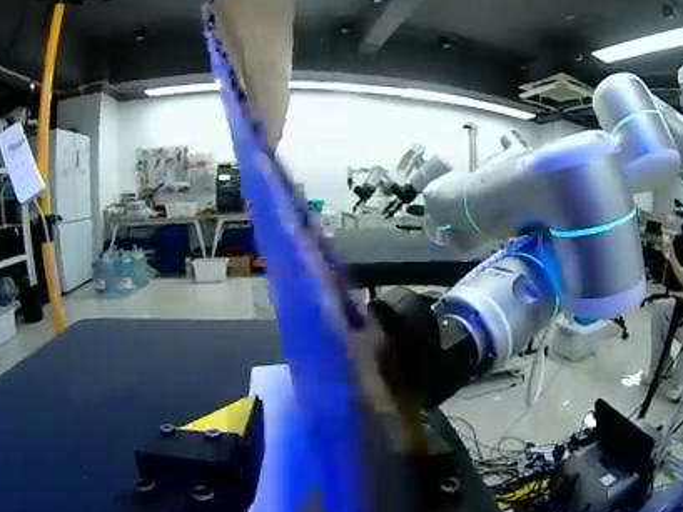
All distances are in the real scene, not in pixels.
Q1. how far is it pixel x=508, y=404 to pixel x=468, y=127
A rough figure will do.
A1. Approximately 158 cm.

Q2. Let me know the depth of pixel x=426, y=182. A rough figure will do.
A2. Estimated at 148 cm.

Q3. Say which is more distant from the camera: pixel x=508, y=404 or pixel x=129, y=215.
A3. Pixel x=129, y=215 is more distant.

